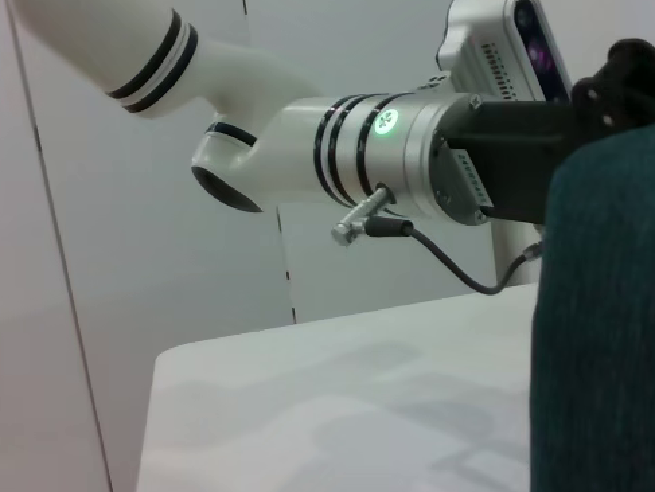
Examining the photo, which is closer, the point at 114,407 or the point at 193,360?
the point at 193,360

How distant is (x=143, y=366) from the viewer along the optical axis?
5.118ft

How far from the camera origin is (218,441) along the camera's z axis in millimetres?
512

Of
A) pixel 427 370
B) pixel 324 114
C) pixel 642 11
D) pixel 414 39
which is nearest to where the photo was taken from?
pixel 324 114

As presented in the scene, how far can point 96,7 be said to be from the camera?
1.348ft

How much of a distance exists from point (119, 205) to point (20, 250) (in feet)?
0.623

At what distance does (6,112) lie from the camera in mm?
1434

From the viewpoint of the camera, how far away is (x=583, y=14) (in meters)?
0.999

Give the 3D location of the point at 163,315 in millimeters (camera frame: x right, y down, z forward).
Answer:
(-307, 130, 1544)

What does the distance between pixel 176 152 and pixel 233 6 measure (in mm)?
277

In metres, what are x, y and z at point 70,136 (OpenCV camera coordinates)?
(-0.451, -0.193, 1.453)

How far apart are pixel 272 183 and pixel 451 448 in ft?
0.598

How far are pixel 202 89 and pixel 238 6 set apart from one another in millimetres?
1006

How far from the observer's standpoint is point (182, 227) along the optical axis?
150.9 cm

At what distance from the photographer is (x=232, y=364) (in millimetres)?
639

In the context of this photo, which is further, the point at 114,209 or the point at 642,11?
the point at 114,209

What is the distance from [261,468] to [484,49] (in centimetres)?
26.2

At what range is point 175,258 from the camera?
152.2 cm

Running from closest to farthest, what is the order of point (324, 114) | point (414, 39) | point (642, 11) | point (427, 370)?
point (324, 114) → point (427, 370) → point (642, 11) → point (414, 39)

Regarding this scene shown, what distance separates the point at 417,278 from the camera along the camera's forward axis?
1.550 metres

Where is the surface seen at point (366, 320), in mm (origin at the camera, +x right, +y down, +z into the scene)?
(34, 65, 706)

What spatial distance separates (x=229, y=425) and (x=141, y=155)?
1014mm

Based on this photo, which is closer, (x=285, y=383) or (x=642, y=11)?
(x=285, y=383)
